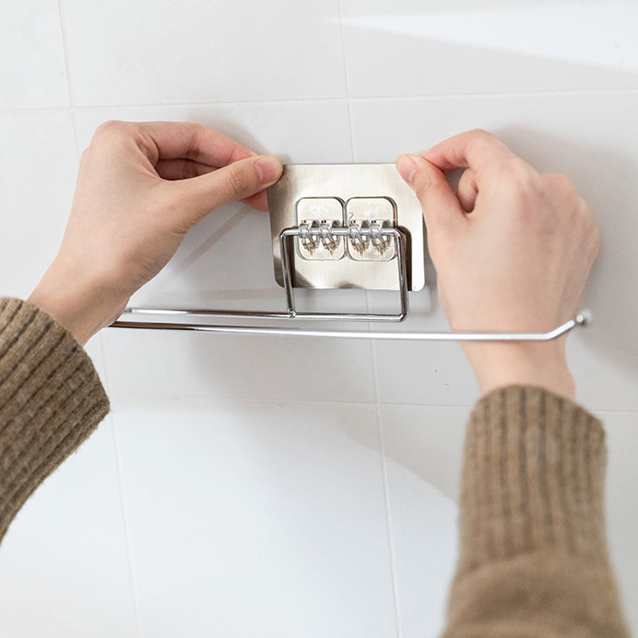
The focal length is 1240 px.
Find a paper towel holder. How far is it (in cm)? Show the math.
Pixel: (344, 256)
Opposite edges: (112, 324), (587, 312)
Apparent size = √((587 − 112)² + (324 − 312)²) = 475 px
Physical size ≈ 25.4 cm
Distance from the camera = focal length × physical size ÷ apparent size = 1240 × 25.4 ÷ 475 = 66.3 cm
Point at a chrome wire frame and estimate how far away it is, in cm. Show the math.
Pixel: (330, 334)
Opposite edges: (127, 310), (589, 314)
Apparent size = √((589 − 127)² + (314 − 310)²) = 462 px
Physical size ≈ 25.0 cm
Distance from the camera = focal length × physical size ÷ apparent size = 1240 × 25.0 ÷ 462 = 67.1 cm
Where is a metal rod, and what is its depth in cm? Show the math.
Pixel: (356, 334)
Opposite edges: (112, 326), (587, 322)
Apparent size = √((587 − 112)² + (326 − 322)²) = 475 px
Physical size ≈ 25.1 cm
Distance from the camera = focal length × physical size ÷ apparent size = 1240 × 25.1 ÷ 475 = 65.5 cm
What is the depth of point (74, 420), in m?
0.645
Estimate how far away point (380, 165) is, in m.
0.649
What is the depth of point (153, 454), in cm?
75.7
